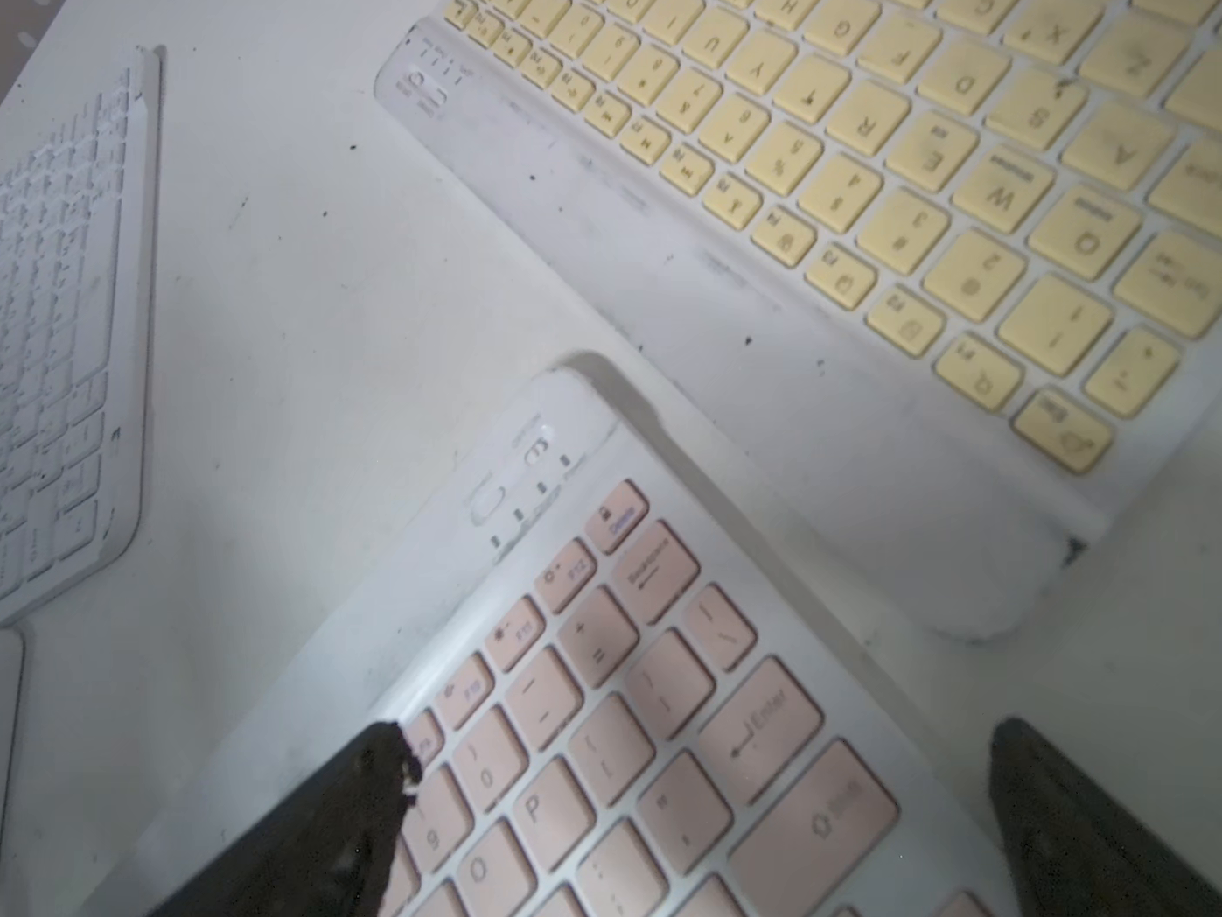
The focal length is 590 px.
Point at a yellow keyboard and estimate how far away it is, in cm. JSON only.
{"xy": [940, 96], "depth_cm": 12.3}
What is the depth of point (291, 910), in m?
0.072
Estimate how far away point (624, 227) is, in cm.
14.4
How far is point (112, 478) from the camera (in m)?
0.202
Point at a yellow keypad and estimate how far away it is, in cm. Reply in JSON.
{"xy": [1180, 282], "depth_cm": 10.0}
